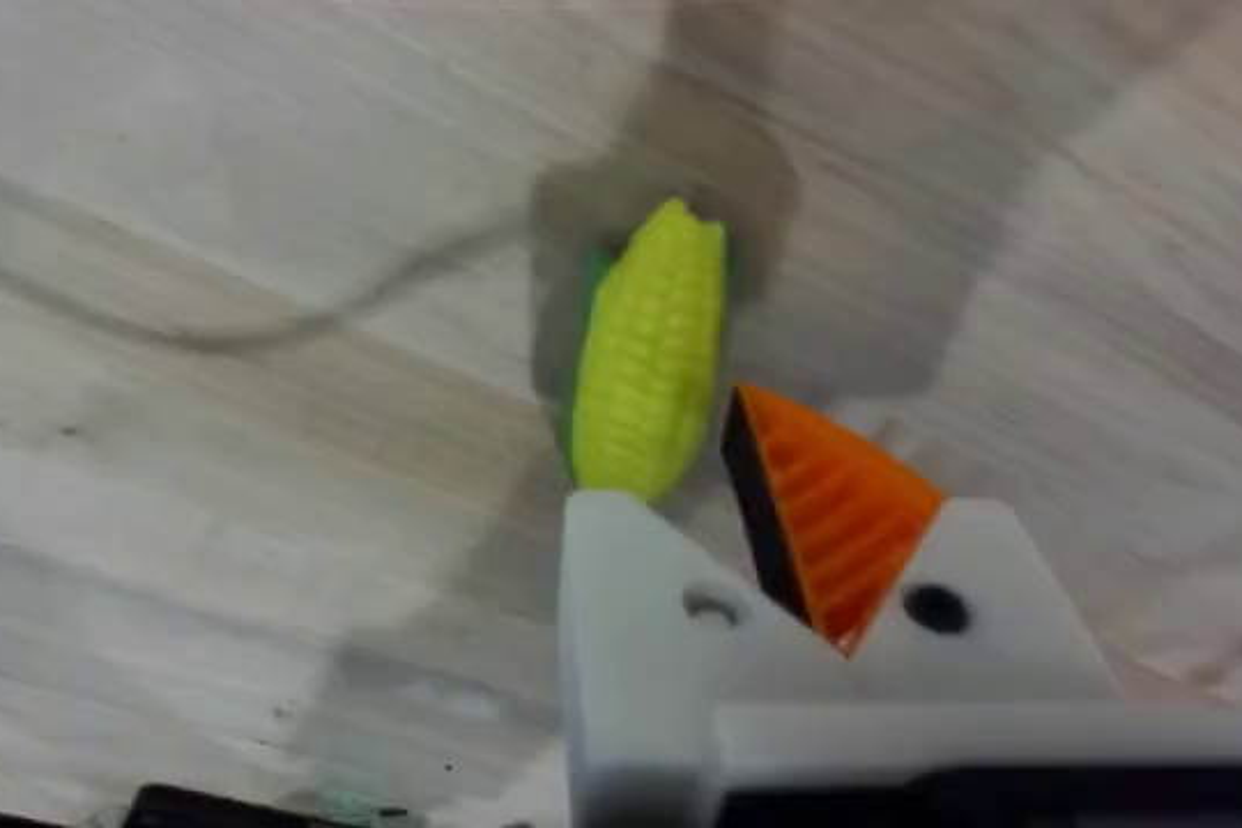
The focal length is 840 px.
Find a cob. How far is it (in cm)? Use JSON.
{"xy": [649, 348], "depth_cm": 18.6}
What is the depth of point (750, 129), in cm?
18.1
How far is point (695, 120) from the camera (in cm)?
18.0
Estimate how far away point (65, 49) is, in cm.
17.4
